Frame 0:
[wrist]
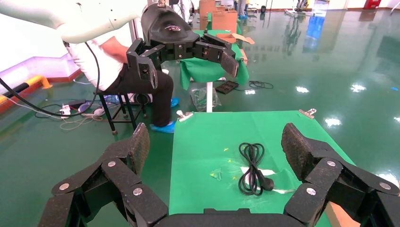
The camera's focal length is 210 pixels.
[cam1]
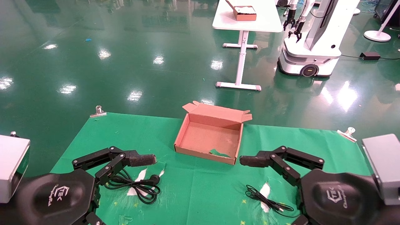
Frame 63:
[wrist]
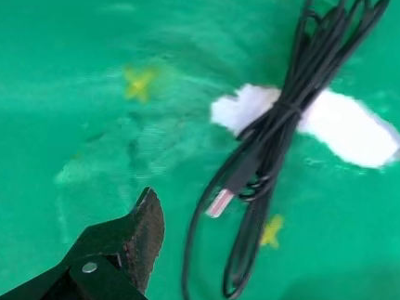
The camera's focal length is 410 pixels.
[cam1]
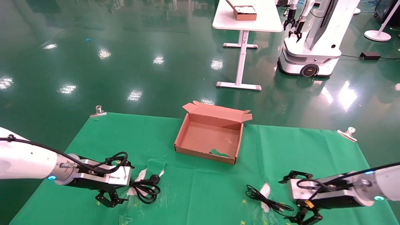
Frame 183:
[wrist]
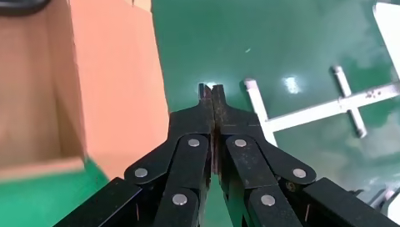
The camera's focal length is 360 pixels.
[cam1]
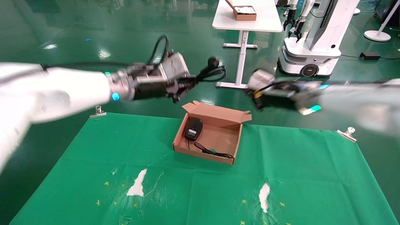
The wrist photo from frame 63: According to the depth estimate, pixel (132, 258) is 11.4 centimetres from the camera.
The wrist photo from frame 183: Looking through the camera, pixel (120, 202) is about 9.0 centimetres away.
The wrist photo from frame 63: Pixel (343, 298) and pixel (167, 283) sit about 7.0 centimetres from each other.
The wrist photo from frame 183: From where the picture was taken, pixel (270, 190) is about 9.3 centimetres away.
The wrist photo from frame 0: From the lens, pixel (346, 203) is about 9.3 centimetres away.
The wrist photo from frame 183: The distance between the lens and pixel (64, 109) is 38.7 centimetres.
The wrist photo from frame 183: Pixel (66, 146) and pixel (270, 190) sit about 33.6 centimetres from each other.
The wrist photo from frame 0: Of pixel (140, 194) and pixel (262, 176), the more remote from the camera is pixel (262, 176).
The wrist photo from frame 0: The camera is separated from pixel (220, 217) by 6.9 centimetres.
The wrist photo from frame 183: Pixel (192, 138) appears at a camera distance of 11.8 centimetres.
